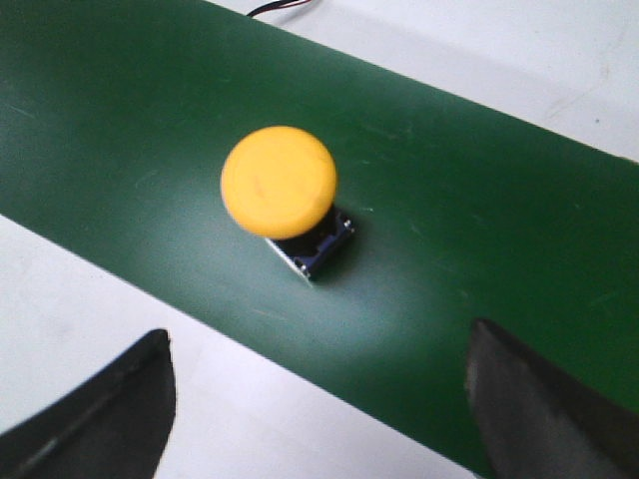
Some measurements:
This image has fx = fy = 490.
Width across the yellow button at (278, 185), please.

Roughly 1.4 inches.

